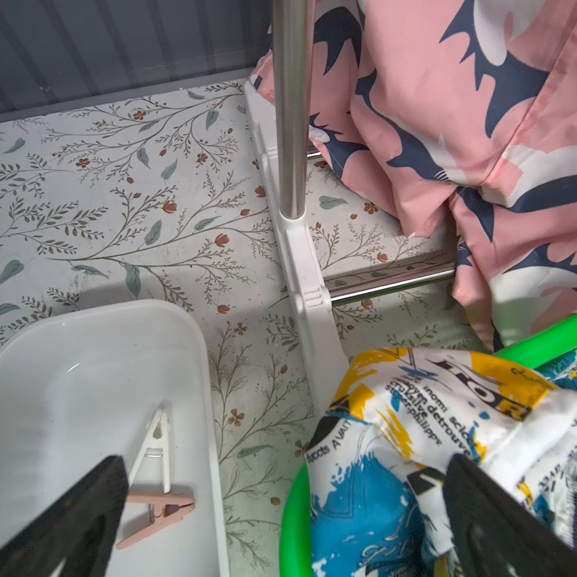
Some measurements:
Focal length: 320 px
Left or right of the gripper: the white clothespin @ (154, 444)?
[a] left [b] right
a
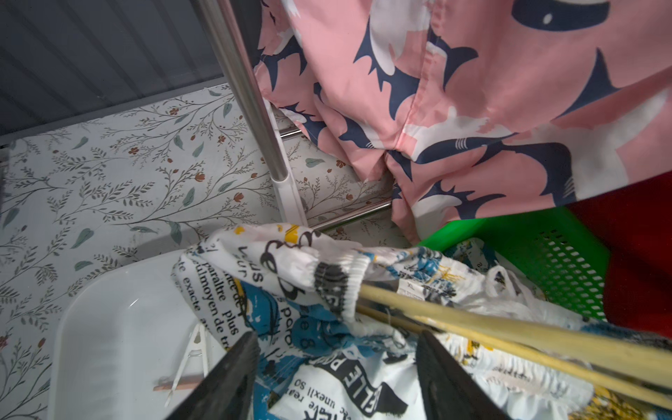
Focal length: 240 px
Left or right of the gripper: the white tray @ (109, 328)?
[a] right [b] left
b
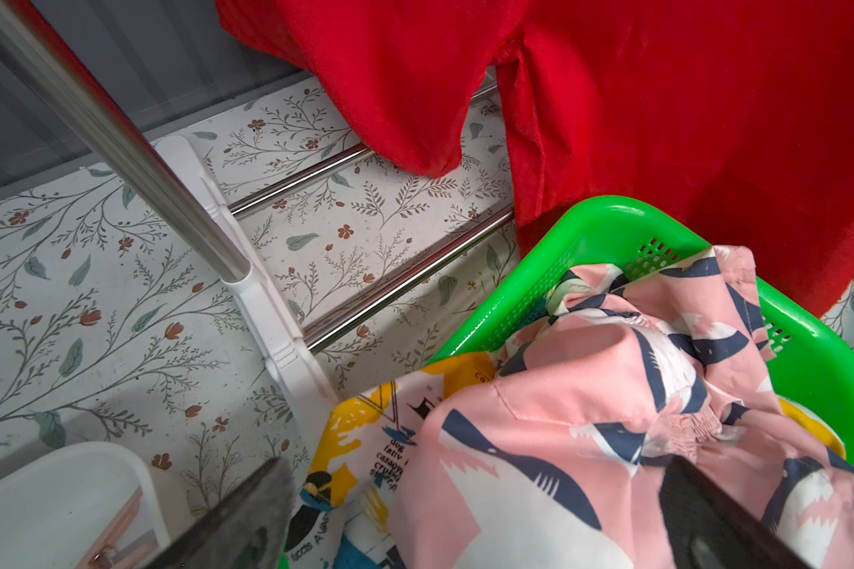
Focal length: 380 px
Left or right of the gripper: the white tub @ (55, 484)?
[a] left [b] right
a
